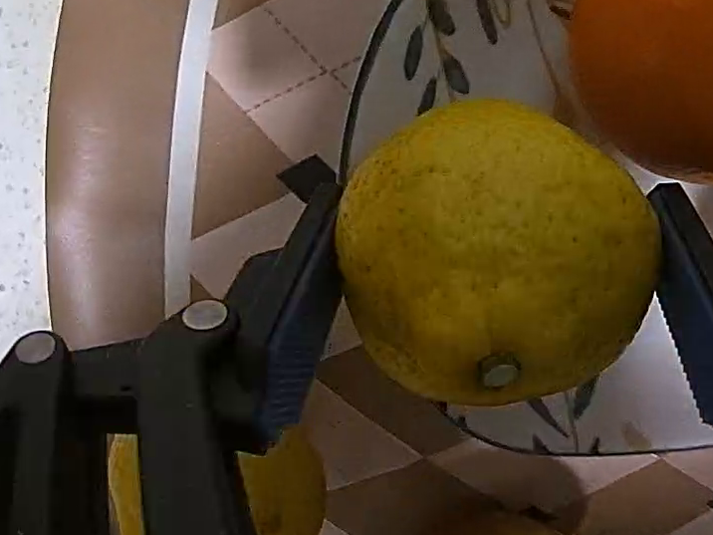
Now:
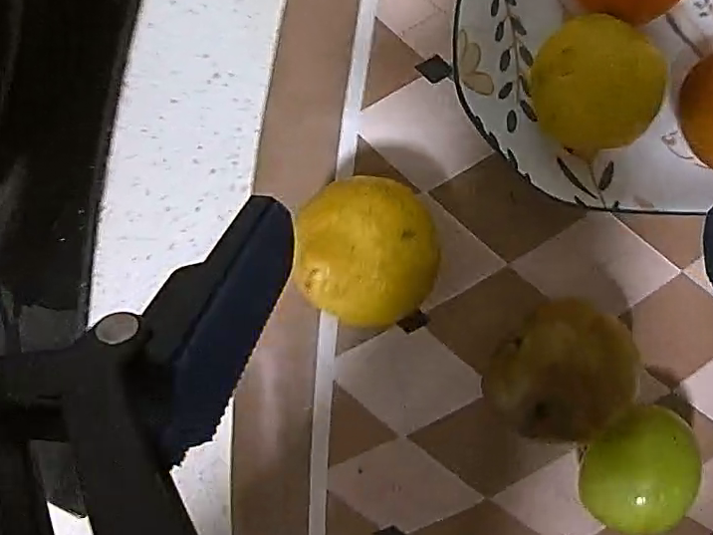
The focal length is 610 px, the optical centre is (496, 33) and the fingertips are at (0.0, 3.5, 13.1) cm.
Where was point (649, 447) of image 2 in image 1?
out of view
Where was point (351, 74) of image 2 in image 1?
[170, 175]
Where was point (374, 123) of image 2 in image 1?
[213, 259]
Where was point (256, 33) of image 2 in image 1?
[24, 78]
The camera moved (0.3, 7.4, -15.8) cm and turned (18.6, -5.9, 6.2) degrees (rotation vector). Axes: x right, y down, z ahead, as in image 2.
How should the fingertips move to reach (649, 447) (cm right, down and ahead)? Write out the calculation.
Same point in image 1: out of view, so can't triangulate
Depth ≈ 20.1 cm
Right of the camera ≈ 6.2 cm
Down from the camera ≈ 16.9 cm
Offset = (right, down, depth) - fingertips = (6.2, 16.9, 20.1) - (0.0, 3.5, 13.1) = (6.2, 13.4, 7.0) cm
If I closed now, would that point be between the fingertips? no
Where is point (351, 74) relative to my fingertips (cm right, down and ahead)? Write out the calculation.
Same point in image 1: (170, 175)
Lens distortion: large, but it has little effect on this depth
With the camera's turn undone = (170, 175) rotated by (-18.6, 5.9, -6.2) degrees = (235, 432)
Disparity in y = 432 - 74 = 358 px
Pixels from centre = 432 - 33 = 399 px
Depth = (focal length · move down - pixels from centre · move ahead) / disparity = (610 · 7.4 - 399 · (-15.8)) / 358 = (4514 - (-6304.2)) / 358 = 10818.2 / 358 = 30.2 cm
Right of the camera ≈ -7.4 cm
Down from the camera ≈ 2.1 cm
Offset = (right, down, depth) - fingertips = (-7.4, 2.1, 30.2) - (0.0, 3.5, 13.1) = (-7.4, -1.4, 17.1) cm
If I closed now, would that point be between the fingertips? no
